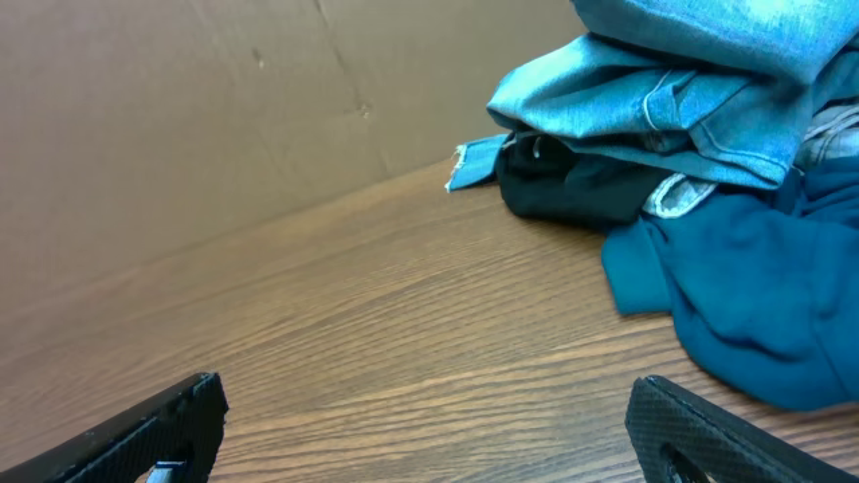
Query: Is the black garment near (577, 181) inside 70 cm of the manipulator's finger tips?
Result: Yes.
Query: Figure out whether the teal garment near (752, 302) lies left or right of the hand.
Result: right
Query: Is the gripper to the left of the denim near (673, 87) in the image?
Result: Yes.
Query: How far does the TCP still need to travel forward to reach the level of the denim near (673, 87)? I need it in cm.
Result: 23.0
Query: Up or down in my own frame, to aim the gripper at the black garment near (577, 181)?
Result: down
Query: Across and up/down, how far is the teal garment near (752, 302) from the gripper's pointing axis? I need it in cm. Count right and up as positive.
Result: [17.8, -5.8]
